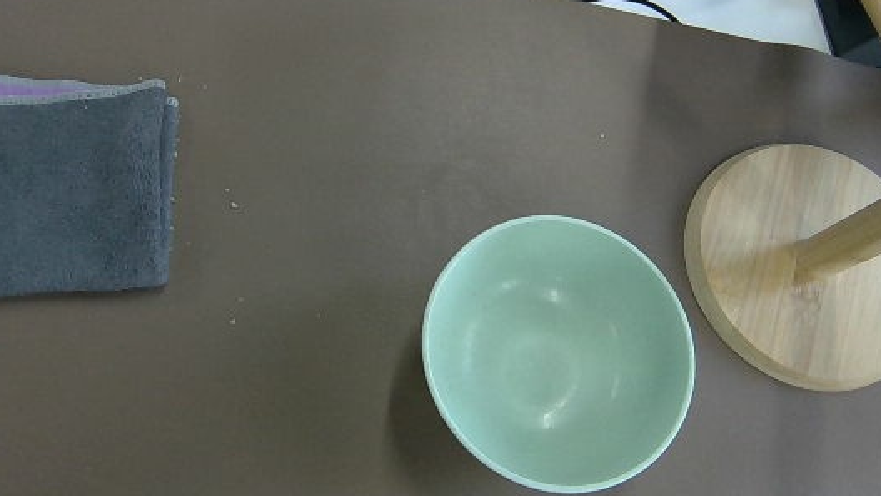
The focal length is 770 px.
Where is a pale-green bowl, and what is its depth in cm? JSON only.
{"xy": [559, 344], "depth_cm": 41.9}
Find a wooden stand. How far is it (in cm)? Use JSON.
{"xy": [811, 269], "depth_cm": 43.8}
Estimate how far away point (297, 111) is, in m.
0.467
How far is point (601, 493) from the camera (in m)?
0.407
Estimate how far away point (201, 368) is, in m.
0.410
